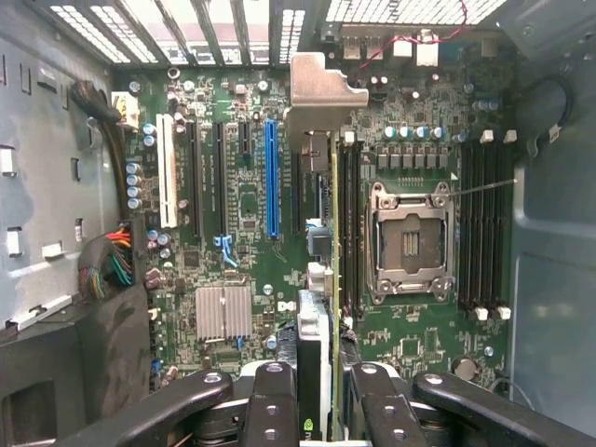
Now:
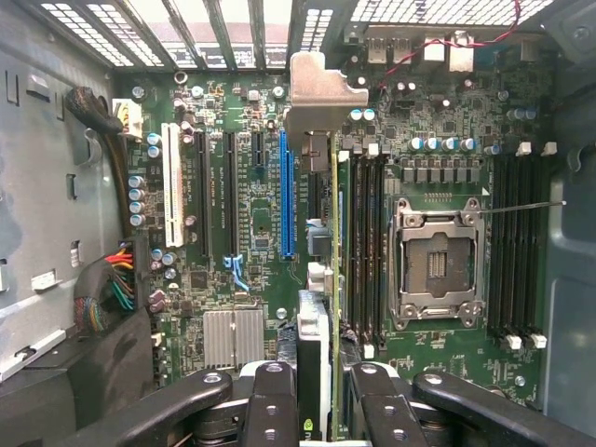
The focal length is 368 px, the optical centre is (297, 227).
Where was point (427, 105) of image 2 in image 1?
[399, 97]
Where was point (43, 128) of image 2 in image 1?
[51, 115]
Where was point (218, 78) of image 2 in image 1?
[208, 74]
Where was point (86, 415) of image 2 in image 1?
[91, 364]
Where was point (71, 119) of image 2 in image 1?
[74, 109]
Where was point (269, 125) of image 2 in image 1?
[255, 116]
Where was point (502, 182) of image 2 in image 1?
[469, 167]
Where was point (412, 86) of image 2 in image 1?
[384, 79]
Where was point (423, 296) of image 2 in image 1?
[398, 272]
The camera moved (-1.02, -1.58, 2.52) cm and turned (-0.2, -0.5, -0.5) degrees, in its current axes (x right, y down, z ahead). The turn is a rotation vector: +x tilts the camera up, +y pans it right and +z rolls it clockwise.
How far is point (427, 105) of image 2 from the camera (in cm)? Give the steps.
Match in image 1: (399, 97)
Lens distortion: small
With the camera's turn undone = (399, 97) rotated by (0.2, 0.5, 0.5) degrees = (404, 96)
Parallax in x = 404 - 427 = -23 px
Pixels from centre = 404 - 297 = 107 px
Depth = (focal length * move right - pixels from centre * move ahead) / parallax = (368 * (-1.02) - 107 * 2.52) / (-23) = (-375.36 - 269.64) / (-23) = -645 / (-23) = 28.0 cm
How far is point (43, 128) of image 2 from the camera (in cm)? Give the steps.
Match in image 1: (51, 115)
Lens distortion: small
With the camera's turn undone = (51, 115) rotated by (0.2, 0.5, 0.5) degrees = (56, 112)
Parallax in y = 112 - 128 = -16 px
Pixels from centre = 112 - 227 = -115 px
Depth = (focal length * move down - pixels from centre * move ahead) / parallax = (368 * (-1.58) - (-115) * 2.52) / (-16) = (-581.44 - (-289.8)) / (-16) = -291.64 / (-16) = 18.2 cm
